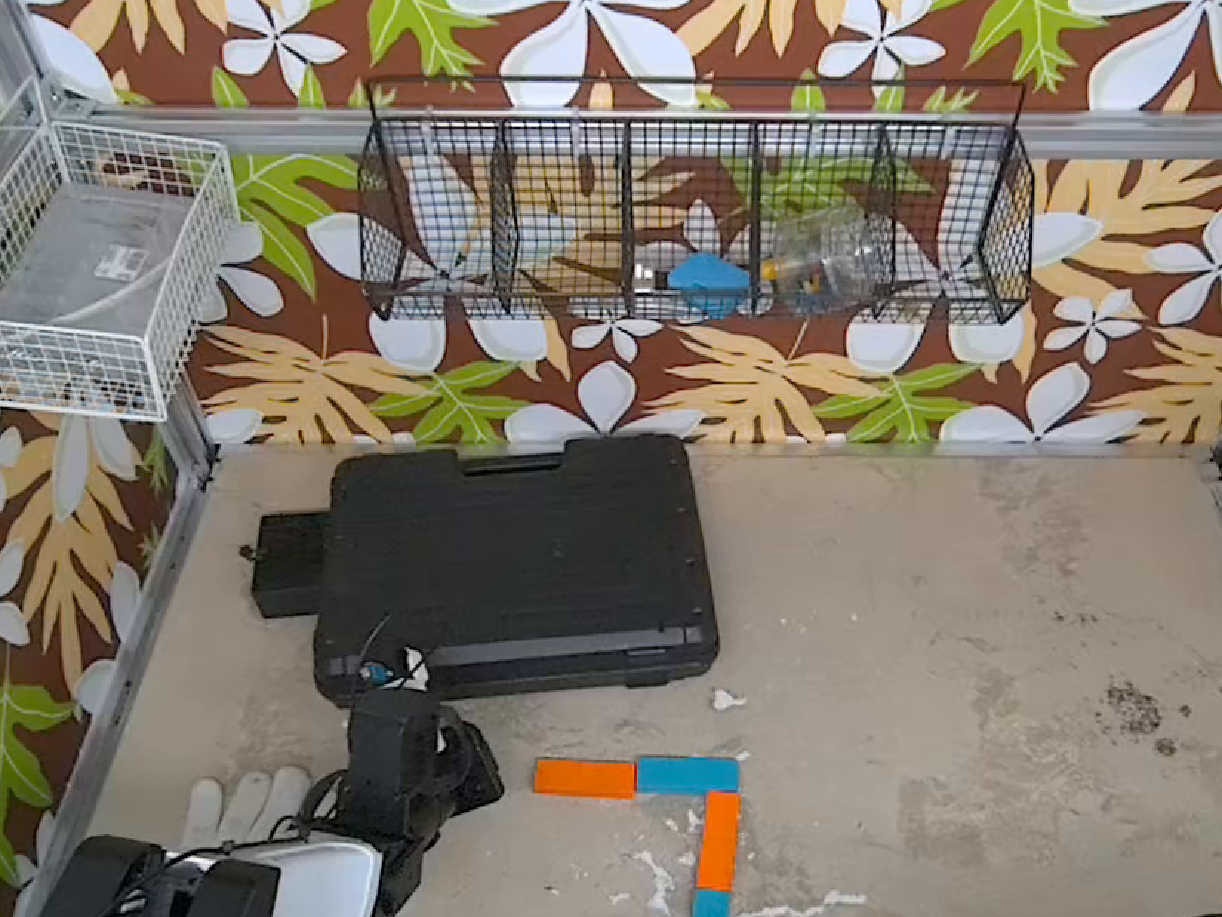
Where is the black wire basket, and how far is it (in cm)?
(565, 199), 98.0 cm
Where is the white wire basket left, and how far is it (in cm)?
(58, 268), 87.5 cm
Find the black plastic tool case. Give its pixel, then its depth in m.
(425, 578), 1.019 m
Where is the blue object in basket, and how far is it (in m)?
(704, 279), 0.960 m
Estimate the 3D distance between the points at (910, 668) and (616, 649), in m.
0.290
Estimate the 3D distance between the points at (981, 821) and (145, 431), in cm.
95.4
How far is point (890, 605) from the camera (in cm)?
109.8
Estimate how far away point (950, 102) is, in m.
0.949
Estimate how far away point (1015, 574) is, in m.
1.132
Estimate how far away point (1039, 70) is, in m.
0.929
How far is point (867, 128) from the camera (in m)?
0.934
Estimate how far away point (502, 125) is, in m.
0.928
